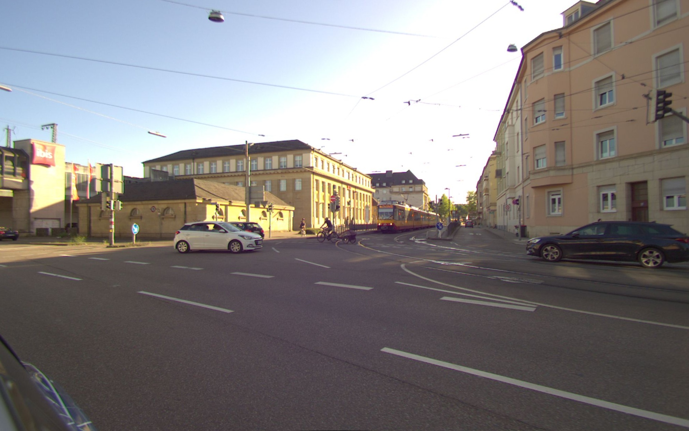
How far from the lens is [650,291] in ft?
22.0

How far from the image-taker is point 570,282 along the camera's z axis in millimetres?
7736

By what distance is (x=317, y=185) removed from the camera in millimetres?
61659

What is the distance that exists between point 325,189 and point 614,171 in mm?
46839

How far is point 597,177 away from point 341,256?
1954 cm

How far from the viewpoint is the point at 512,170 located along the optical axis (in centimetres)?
3904

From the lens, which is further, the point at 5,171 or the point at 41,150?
the point at 41,150

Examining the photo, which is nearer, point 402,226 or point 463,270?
point 463,270

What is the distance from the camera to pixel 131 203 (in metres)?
36.2

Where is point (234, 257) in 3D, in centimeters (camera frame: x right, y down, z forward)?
(-421, 169, 1432)

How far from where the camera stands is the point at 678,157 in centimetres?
1902

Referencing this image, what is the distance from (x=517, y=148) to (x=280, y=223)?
30322 mm

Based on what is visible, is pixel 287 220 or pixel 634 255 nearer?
pixel 634 255

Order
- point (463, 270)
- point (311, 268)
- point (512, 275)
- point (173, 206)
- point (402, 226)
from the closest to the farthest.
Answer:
point (512, 275), point (463, 270), point (311, 268), point (173, 206), point (402, 226)

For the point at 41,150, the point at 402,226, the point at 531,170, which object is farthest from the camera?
the point at 41,150

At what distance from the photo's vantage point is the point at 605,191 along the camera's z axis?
75.9 feet

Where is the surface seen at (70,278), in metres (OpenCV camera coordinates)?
(-7.12, 1.66, 9.49)

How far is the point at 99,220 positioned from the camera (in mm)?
37782

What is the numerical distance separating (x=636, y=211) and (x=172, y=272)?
25460 millimetres

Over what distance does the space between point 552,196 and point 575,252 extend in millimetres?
17257

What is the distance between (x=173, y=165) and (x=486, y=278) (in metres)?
70.2

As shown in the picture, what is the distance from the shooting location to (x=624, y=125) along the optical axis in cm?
2172

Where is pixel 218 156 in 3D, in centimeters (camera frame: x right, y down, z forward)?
(-2210, -1022, 6531)
